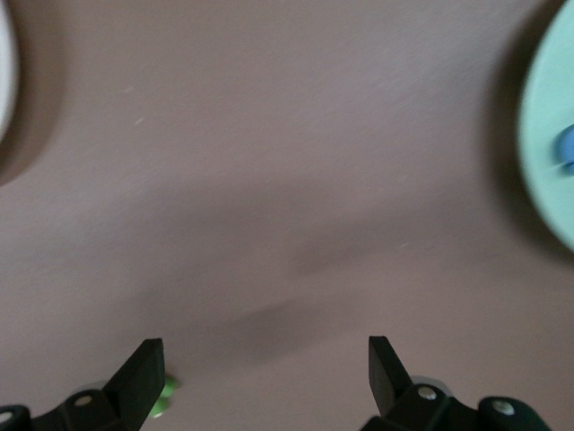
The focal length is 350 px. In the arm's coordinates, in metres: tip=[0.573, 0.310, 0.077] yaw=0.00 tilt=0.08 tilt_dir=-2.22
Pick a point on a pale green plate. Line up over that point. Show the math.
Pale green plate: at (547, 109)
Where the gripper would land: (278, 281)
Error right in the picture ~ 0.168 m
Error up in the picture ~ 0.112 m
Picture right, in the arm's axes = (cos(yaw), sin(yaw)) = (cos(0.00), sin(0.00)) = (1.000, 0.000)
Picture up, in the arm's axes = (-sin(yaw), cos(yaw)) = (0.000, 1.000)
Move = error right * picture right + error up * picture up = 0.168 * (1.000, 0.000) + 0.112 * (0.000, 1.000) = (0.168, 0.112) m
Target = tip + move = (0.573, 0.310) + (0.168, 0.112) = (0.741, 0.422) m
Length of the move = sqrt(0.168**2 + 0.112**2) = 0.202 m
Lined up before the move (within 0.02 m)? 0.202 >= 0.02, so no
